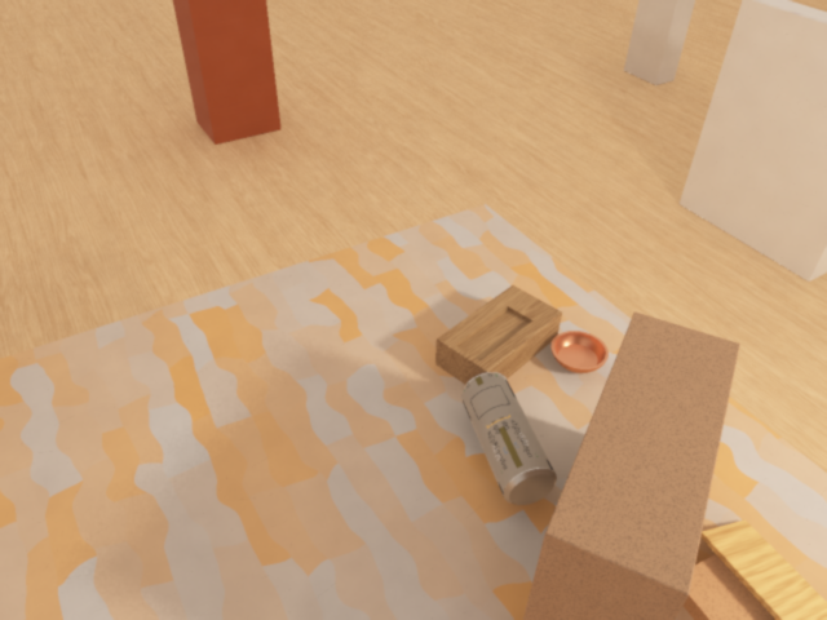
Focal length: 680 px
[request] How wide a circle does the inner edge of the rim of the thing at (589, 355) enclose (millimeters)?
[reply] 59 mm.
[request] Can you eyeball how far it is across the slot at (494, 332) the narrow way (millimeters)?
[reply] 37 mm.
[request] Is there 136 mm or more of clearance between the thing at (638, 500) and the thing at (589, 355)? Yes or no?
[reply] No.
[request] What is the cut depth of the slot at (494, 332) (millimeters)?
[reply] 7 mm.
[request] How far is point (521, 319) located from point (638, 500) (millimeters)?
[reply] 373 mm.
